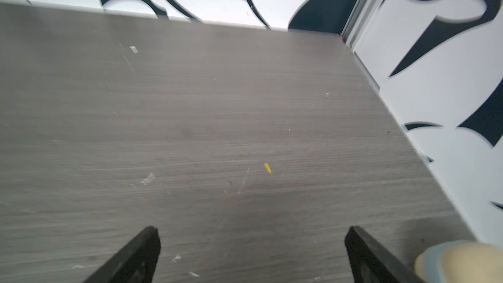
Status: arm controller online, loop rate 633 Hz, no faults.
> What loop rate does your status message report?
633 Hz
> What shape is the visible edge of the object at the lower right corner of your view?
Rounded, curved
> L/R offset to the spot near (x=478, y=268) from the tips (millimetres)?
I'd say 169mm to the right.
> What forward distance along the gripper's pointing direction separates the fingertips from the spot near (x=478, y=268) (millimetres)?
Around 22mm to go.
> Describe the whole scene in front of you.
My two dark gripper fingers are at the bottom of the view, apart, over a mostly bare greyish-brown surface with a wood-like grain. A tiny yellow speck and some pale marks are on the surface, and a beige and white object is partly visible at the lower right. White panels with large dark curved shapes border the surface at the back and right.
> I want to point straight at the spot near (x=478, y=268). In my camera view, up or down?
Down, toward the spot near (x=478, y=268).
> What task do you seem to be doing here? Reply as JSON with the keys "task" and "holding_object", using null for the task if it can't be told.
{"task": null, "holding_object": false}
